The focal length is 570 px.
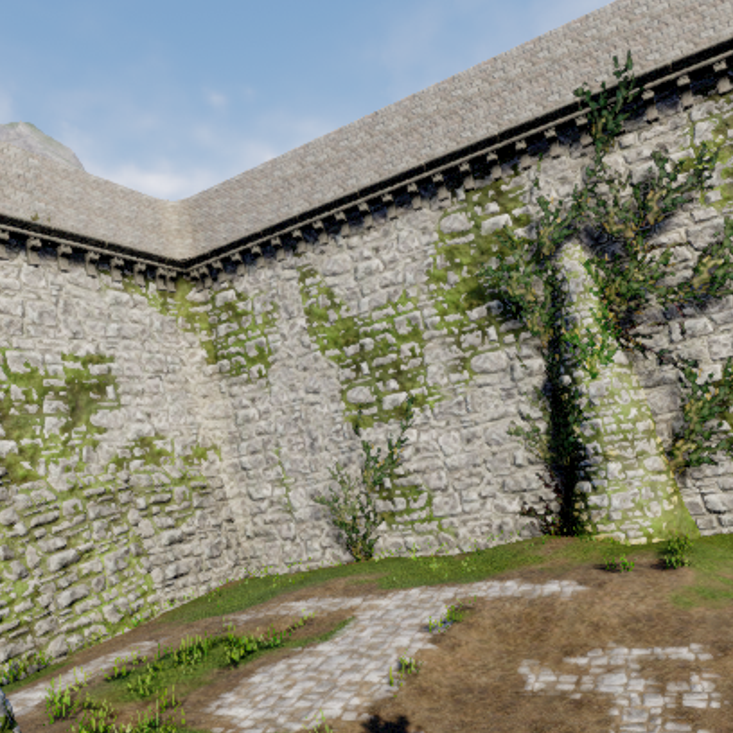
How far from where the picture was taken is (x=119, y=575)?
18.8 m

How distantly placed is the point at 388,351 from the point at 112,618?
12025 mm

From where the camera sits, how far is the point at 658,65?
16.4 m

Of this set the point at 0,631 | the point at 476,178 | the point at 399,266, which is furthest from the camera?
the point at 399,266

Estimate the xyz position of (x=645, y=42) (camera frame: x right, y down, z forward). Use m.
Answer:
(8.38, -9.66, 16.64)

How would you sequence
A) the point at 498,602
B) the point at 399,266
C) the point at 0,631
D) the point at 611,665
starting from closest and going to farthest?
the point at 611,665, the point at 498,602, the point at 0,631, the point at 399,266

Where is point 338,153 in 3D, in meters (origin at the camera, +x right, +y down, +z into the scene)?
(-0.90, -7.80, 21.76)

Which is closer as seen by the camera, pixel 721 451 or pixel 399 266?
pixel 721 451

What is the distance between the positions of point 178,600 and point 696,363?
1821cm

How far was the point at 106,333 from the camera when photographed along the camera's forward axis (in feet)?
71.6

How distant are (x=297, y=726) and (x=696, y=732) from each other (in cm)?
614

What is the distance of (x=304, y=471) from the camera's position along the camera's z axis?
22606 mm

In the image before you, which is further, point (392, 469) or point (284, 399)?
point (284, 399)

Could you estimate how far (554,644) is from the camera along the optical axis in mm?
11128

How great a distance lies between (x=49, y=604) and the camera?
16.8m

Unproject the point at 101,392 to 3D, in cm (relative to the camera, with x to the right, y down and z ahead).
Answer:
(-895, 95, 2100)

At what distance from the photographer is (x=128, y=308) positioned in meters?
22.9

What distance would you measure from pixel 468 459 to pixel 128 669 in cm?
1123

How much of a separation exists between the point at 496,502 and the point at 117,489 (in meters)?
12.7

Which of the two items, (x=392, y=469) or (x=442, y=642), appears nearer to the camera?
(x=442, y=642)

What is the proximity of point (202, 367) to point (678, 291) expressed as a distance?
60.4 feet

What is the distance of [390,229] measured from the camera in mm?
21153

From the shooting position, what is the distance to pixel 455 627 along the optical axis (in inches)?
493
